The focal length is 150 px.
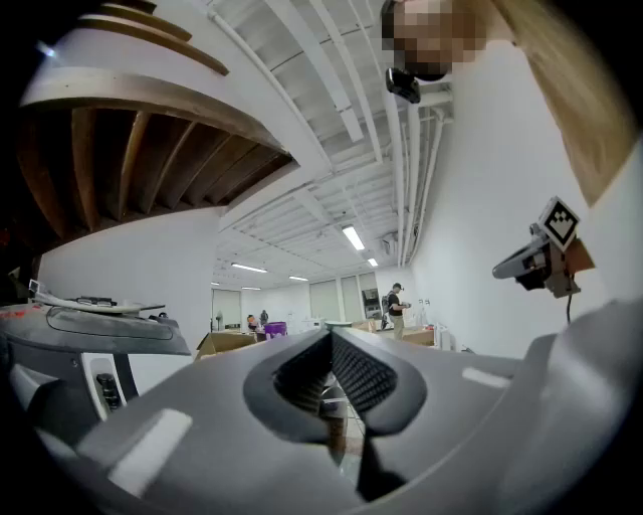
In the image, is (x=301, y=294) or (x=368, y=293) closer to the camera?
(x=368, y=293)

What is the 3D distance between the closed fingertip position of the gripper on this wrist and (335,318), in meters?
5.77

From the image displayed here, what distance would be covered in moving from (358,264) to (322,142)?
4242 millimetres

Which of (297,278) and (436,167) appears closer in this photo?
(436,167)

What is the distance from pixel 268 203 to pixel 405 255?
12.317 feet

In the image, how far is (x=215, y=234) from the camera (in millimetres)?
1689

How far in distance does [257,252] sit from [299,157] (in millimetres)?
2943

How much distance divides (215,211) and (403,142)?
2247mm

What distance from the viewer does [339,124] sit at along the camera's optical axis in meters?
1.13

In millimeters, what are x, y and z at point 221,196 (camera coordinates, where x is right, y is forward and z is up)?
(-1181, 1495, 666)

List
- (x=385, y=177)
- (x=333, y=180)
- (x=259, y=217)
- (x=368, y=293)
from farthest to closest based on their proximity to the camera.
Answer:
(x=368, y=293)
(x=259, y=217)
(x=385, y=177)
(x=333, y=180)

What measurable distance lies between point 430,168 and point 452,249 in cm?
107.3

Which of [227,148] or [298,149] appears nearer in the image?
[227,148]

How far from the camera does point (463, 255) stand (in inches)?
52.41

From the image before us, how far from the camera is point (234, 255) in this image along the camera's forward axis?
11.893ft

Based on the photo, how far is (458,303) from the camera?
1.58m

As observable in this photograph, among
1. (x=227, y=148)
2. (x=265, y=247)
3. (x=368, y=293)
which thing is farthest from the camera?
(x=368, y=293)

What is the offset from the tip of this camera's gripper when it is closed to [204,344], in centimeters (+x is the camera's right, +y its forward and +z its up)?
(-94.8, 79.6, -65.7)

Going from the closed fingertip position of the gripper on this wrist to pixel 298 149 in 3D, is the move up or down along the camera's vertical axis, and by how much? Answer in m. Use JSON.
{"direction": "up", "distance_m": 0.929}

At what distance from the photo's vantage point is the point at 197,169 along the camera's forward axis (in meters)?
0.82

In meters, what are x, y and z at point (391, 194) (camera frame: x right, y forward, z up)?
(1.019, 2.102, 0.905)

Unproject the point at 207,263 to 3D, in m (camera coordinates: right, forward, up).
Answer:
(-1.393, 1.554, -0.104)

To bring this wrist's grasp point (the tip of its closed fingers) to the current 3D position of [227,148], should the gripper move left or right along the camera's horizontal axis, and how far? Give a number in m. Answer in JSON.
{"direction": "left", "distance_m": 0.714}

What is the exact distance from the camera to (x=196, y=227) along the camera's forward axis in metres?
1.43

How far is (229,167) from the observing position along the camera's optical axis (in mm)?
1027

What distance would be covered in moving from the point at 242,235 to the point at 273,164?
179.6cm

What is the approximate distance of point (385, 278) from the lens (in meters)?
4.98
